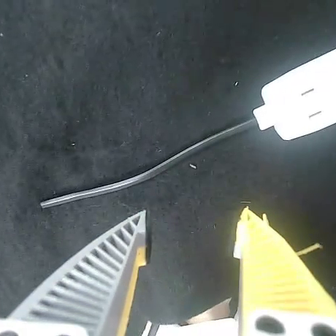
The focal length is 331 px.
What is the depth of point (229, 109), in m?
0.17
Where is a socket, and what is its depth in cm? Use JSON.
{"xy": [320, 91], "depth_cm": 15.2}
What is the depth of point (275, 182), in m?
0.19
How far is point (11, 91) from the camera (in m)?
0.17
